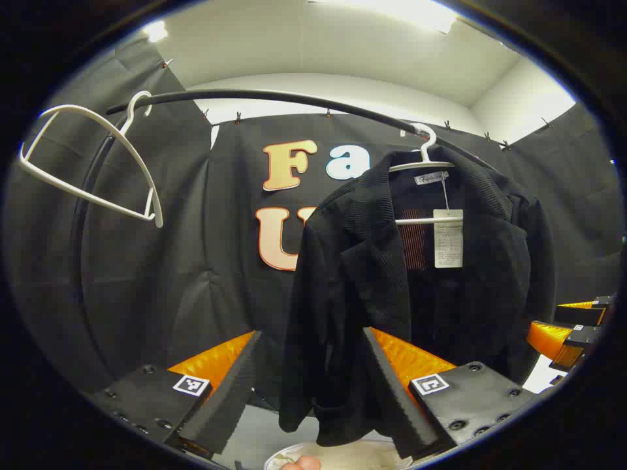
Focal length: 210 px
Give me the range from the camera to the point at (208, 172). Report lengths in cm. 99.1
Is the separation between the point at (324, 123) and the camera under 50 cm? Answer yes or no. No
Identify whichever of the point at (208, 320) and the point at (152, 286) lies farther from the camera. point at (208, 320)
camera distance: the point at (197, 234) less than the point at (425, 248)? Answer yes or no. No
Range to the point at (173, 114)? Report lengths in cm. 63.5
what's the real distance the point at (197, 234) to the point at (208, 172)
Report lengths in cm. 40.0
From the point at (152, 286), how far is the point at (324, 123)? Report lengths in cm. 120.0
